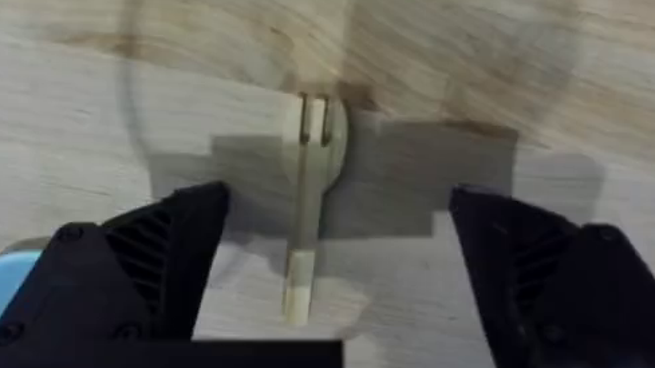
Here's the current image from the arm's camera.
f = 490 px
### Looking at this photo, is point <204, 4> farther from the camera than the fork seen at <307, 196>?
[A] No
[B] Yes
A

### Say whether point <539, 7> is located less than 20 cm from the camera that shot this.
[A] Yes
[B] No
A

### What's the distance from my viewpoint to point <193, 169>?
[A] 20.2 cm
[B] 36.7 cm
A

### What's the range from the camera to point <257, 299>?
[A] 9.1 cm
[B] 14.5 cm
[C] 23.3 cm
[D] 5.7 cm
C

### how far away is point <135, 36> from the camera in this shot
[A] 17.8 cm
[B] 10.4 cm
A

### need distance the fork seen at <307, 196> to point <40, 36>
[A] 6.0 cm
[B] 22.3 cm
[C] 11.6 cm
C

